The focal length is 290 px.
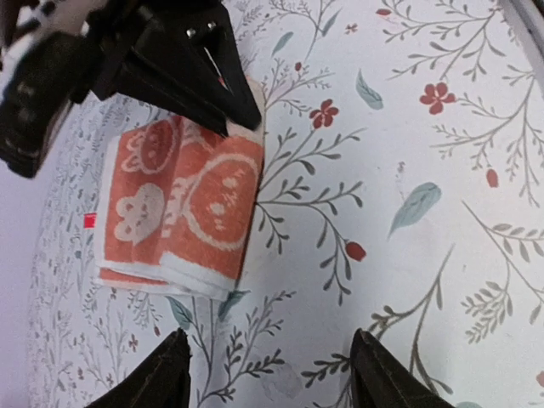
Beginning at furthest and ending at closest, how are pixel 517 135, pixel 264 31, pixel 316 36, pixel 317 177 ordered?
pixel 264 31, pixel 316 36, pixel 317 177, pixel 517 135

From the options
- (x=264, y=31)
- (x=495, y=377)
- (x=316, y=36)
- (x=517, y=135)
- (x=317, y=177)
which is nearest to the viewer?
(x=495, y=377)

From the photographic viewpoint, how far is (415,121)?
0.410 ft

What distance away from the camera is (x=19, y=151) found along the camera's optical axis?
69 mm

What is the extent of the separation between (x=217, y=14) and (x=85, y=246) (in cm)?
28.4

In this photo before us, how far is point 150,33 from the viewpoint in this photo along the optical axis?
0.361 ft

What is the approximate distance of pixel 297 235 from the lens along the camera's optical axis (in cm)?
14.4

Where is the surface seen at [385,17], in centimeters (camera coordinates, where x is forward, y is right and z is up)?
(15.1, 7.4, 11.8)

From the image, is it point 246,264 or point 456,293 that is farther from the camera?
point 246,264

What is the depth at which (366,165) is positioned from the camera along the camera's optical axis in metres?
0.134

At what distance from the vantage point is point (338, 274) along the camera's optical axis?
0.126m

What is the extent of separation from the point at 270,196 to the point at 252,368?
94 millimetres

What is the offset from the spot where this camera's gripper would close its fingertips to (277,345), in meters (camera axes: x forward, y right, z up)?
(0.038, 0.003, -0.020)

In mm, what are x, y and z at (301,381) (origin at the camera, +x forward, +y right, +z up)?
(118, 15, -86)

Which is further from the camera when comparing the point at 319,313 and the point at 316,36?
the point at 316,36

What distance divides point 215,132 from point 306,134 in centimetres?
5.1

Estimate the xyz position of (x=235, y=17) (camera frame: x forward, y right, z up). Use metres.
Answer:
(0.250, -0.035, 0.183)

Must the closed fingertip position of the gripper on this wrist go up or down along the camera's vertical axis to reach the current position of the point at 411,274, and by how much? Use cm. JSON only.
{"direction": "up", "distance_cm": 2.1}

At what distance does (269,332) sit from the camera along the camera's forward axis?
13.6 centimetres

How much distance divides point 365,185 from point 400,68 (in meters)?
0.070

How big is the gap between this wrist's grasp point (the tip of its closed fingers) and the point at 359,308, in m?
0.045

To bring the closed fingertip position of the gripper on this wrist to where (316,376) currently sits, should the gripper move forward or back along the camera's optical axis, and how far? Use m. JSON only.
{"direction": "forward", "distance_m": 0.022}

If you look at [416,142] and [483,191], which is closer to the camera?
[483,191]

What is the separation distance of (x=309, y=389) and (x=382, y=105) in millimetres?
145

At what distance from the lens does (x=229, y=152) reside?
14.8cm

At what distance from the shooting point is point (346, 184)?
0.449ft

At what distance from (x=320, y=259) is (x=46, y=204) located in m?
0.578
